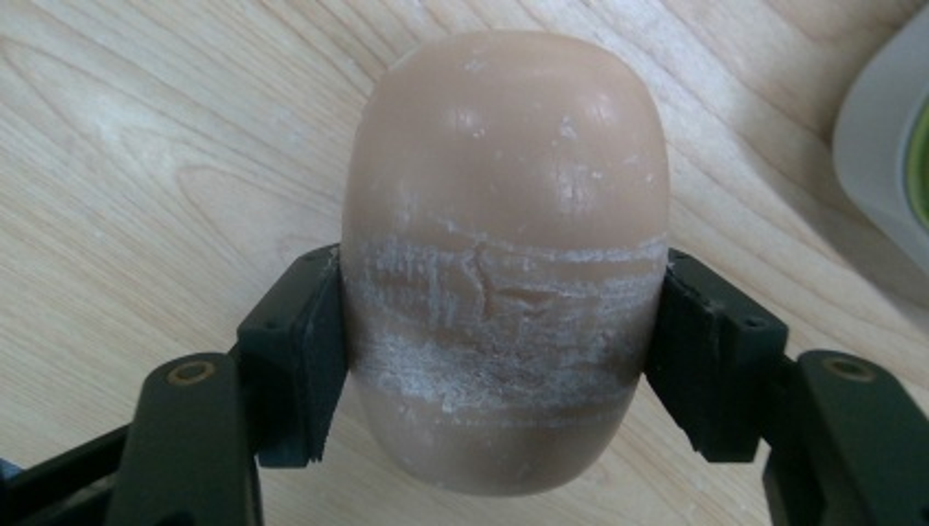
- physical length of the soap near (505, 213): 0.08m
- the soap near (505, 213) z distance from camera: 0.07m
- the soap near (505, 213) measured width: 0.05m
